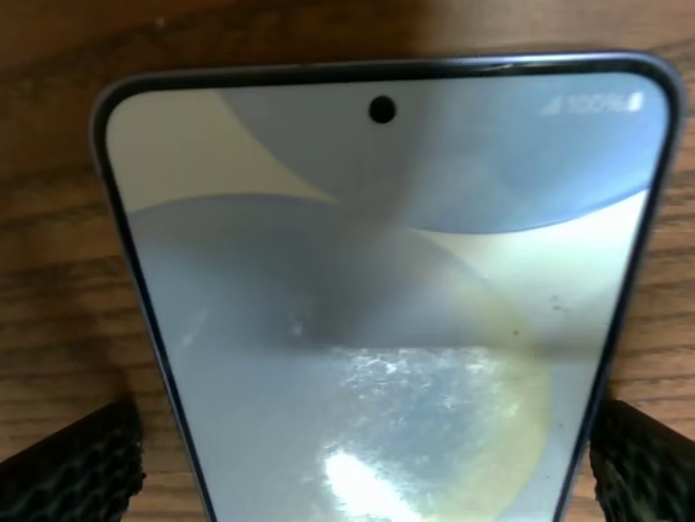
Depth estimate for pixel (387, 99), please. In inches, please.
Approx. 2.5 inches.
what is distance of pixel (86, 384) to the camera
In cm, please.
Approx. 9.2 centimetres.
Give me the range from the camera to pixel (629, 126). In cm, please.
Approx. 6.4 centimetres.
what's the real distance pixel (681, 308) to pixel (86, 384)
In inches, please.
Approx. 4.4 inches.
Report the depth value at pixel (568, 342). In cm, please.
Approx. 8.0 centimetres.
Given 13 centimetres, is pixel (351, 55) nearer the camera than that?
Yes.
